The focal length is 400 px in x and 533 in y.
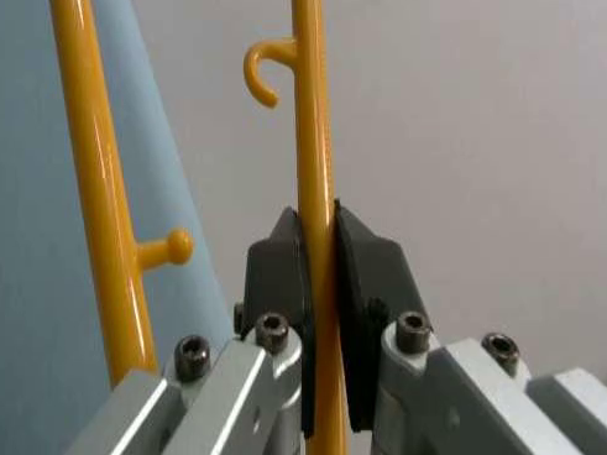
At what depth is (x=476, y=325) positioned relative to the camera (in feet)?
2.399

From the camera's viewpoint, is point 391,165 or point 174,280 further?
point 391,165

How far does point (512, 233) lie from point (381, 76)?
327mm

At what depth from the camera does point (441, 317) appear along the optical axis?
0.719 metres

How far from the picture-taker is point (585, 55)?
2.605 ft

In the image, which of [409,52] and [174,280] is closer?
[174,280]

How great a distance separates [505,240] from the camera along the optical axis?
762mm

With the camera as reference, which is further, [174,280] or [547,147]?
[547,147]

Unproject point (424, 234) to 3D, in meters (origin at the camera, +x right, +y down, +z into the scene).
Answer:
(0.215, 0.010, 0.731)

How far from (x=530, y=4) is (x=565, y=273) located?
390 millimetres

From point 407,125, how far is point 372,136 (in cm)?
7.0

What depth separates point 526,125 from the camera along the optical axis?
78.9 cm

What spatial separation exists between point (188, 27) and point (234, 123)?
0.146 m

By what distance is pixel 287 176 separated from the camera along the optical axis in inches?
27.18

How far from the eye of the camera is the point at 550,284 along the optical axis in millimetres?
765

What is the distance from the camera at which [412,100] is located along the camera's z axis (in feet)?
2.499

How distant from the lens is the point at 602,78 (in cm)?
79.2

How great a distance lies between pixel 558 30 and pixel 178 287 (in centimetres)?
78.4

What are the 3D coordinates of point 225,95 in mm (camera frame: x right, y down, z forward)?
(-136, -171, 691)

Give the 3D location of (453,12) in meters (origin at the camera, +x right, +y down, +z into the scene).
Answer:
(0.287, -0.310, 0.796)

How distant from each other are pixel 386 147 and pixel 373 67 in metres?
0.117
